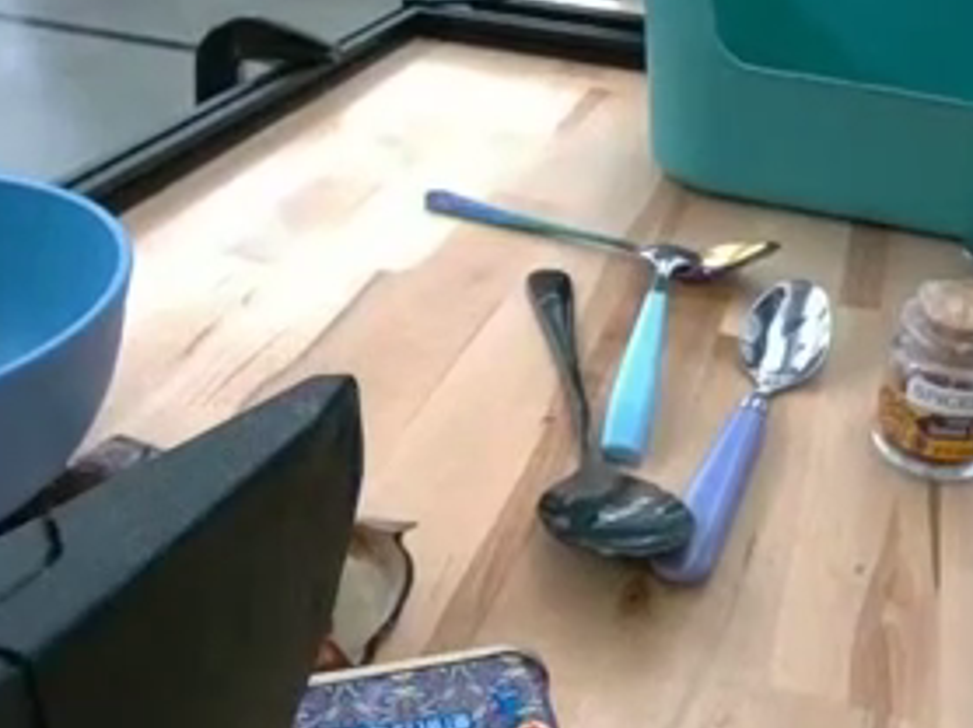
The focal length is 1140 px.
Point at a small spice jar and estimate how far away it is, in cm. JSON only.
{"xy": [943, 400], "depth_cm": 35.9}
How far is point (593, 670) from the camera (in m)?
0.288
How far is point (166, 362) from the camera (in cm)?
40.0
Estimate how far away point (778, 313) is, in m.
0.441
